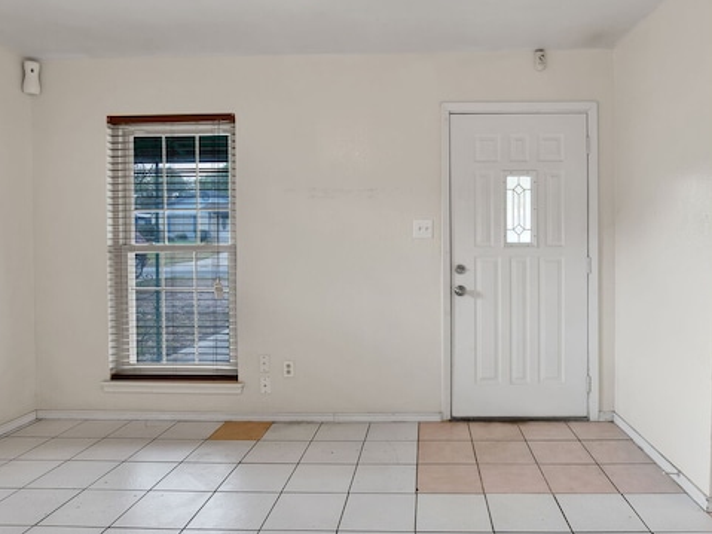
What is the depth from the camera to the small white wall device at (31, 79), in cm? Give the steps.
Edges: (31, 59), (31, 95)
Real size across the line of sight ~ 23.6 cm
Size in pixels = 95 - 59 = 36 px
Focal length ~ 500 px
Distance from the camera = focal length * real size / size in pixels = 500 * 23.6 / 36 = 327.8 cm
